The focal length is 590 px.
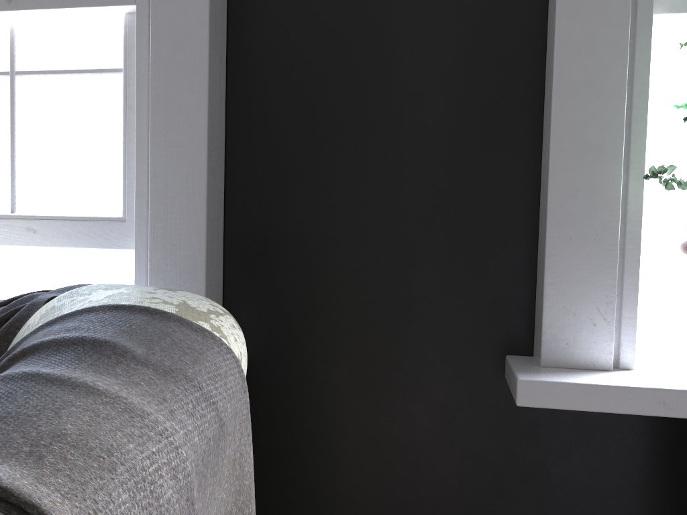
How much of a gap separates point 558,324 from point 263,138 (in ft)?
3.28

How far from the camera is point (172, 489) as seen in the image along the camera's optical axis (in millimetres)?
574

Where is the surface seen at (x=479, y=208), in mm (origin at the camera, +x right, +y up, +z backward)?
(388, 175, -1700)

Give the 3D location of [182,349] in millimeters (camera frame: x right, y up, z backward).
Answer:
(-204, -102, -754)

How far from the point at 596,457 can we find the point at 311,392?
837 mm

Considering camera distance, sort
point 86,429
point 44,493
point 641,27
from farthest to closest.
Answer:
point 641,27
point 86,429
point 44,493

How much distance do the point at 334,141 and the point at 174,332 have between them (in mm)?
1102

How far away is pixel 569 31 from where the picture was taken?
59.3 inches

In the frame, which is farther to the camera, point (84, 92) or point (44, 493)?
point (84, 92)

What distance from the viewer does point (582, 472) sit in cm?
169

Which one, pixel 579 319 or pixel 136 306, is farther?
pixel 579 319

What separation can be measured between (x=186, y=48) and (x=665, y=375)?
1554 mm

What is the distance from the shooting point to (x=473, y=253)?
1710mm

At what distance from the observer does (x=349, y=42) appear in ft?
5.72

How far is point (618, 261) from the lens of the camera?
1.56 m

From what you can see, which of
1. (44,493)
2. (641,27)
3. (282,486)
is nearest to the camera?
(44,493)

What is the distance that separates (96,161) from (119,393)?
1.45m

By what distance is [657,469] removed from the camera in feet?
5.41

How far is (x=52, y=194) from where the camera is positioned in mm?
1904

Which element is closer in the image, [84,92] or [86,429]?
[86,429]

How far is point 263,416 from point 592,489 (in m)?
0.98

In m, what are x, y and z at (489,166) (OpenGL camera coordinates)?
(0.41, 0.29, -1.69)

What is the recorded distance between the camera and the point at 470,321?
172 centimetres
